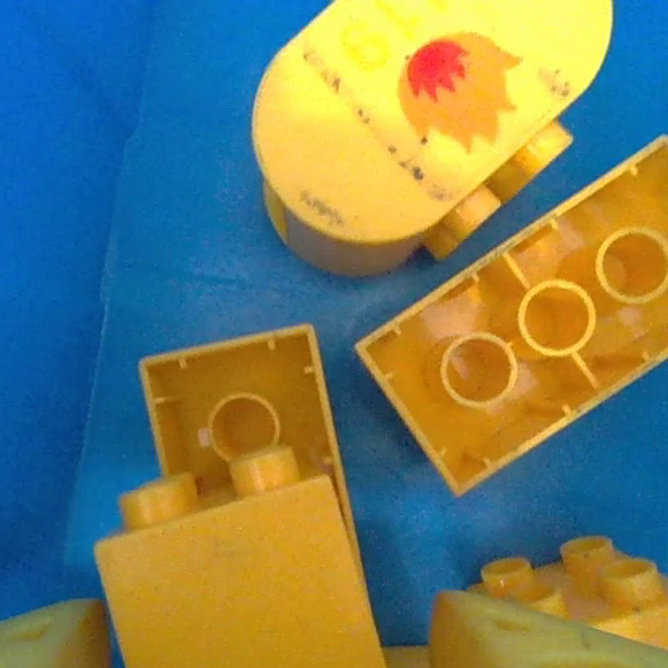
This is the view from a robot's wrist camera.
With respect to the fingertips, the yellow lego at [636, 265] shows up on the right side of the frame.
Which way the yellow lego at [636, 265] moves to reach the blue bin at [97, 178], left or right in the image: left.
